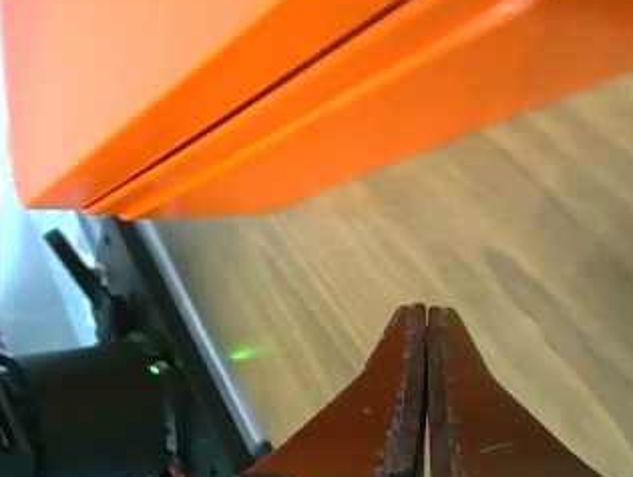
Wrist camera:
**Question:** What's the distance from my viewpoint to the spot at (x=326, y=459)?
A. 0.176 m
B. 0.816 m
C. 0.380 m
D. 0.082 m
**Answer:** D. 0.082 m

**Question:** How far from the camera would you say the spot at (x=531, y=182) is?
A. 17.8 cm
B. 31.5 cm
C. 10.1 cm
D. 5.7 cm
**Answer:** A. 17.8 cm

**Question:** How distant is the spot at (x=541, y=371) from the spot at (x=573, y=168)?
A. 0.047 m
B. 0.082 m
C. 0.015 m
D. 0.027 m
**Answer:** A. 0.047 m

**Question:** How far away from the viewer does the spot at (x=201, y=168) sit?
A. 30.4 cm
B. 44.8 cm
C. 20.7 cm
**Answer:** C. 20.7 cm

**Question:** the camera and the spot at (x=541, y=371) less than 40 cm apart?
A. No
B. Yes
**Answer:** B. Yes

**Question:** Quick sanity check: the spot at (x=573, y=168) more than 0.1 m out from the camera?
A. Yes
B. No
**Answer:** A. Yes

